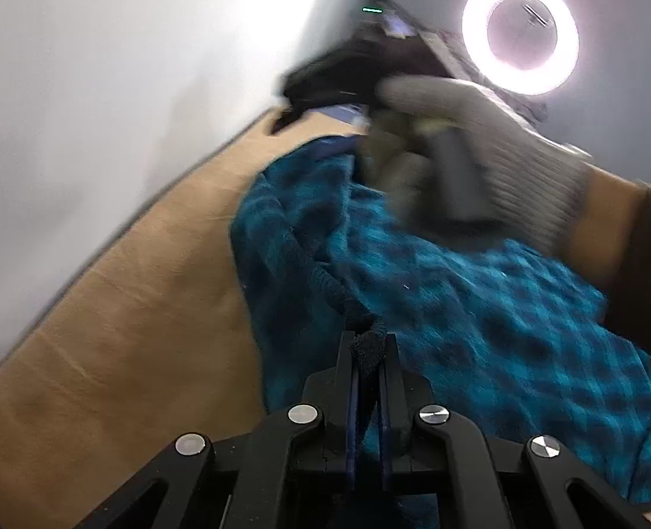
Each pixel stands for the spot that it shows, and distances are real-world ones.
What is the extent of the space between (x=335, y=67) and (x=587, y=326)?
397 millimetres

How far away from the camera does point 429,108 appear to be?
21.6 centimetres

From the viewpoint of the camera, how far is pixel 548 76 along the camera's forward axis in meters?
0.573

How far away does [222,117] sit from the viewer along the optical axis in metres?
0.412

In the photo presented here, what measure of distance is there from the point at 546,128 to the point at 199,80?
1.747 metres

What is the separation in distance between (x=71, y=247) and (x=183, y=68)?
0.186m

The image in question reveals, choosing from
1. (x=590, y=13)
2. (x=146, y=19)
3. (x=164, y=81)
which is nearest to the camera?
(x=146, y=19)

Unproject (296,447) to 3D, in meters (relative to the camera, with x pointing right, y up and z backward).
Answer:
(-0.007, -0.039, -0.070)

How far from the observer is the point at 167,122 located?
30.1cm

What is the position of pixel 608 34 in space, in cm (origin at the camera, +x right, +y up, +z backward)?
(127.3, 107.1, -102.0)

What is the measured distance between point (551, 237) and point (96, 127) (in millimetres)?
306

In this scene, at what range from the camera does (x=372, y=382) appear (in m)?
0.101

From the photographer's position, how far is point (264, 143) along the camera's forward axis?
1.509 feet

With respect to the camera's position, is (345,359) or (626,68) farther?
(626,68)

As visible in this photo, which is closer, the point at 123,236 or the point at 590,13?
the point at 123,236

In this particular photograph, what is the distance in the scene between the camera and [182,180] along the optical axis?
352mm

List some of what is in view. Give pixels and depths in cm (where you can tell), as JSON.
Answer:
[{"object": "tan table", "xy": [130, 304], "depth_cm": 22.9}, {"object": "ring light", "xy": [520, 35]}]

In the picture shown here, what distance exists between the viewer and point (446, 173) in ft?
0.664
